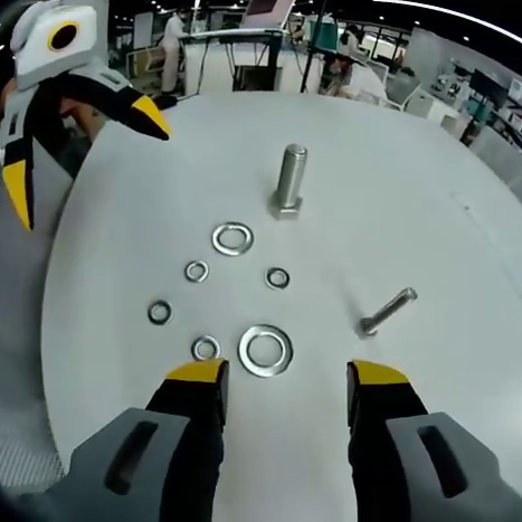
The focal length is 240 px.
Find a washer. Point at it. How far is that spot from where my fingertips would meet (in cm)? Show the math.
Where the fingertips would meet: pixel (284, 367), depth ≈ 12.5 cm
Washer: pixel (261, 331), depth ≈ 15.1 cm
Ahead = object depth - fingertip depth = 15.1 - 12.5 = 2.6 cm
Right of the fingertips ≈ -1.5 cm
Down from the fingertips ≈ -1.4 cm
Total distance = √(ahead² + right² + down²) = √(2.6² + (-1.5)² + (-1.4)²) = 3.3 cm
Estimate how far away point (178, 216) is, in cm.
19.9
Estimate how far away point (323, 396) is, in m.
0.131
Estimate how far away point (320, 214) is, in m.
0.226
